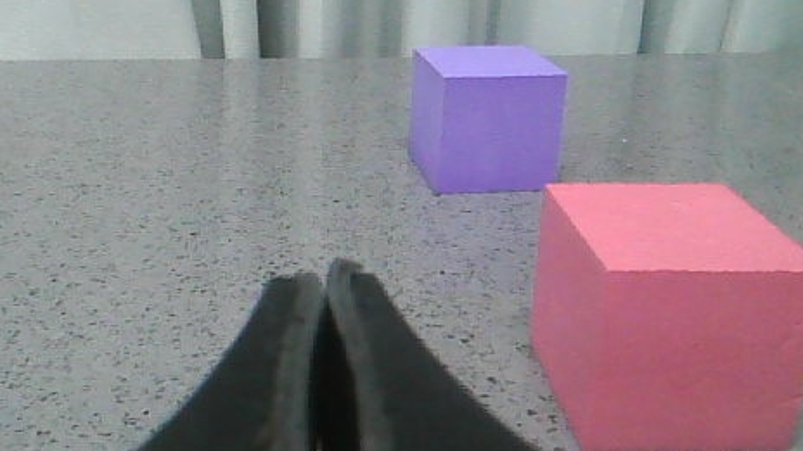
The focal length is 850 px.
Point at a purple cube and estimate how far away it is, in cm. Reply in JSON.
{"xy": [485, 102], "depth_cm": 39.9}
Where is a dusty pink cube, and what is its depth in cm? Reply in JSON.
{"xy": [677, 303], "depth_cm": 22.6}
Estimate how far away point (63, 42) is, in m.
0.643
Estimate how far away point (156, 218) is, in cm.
38.5
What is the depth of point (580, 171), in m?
0.443
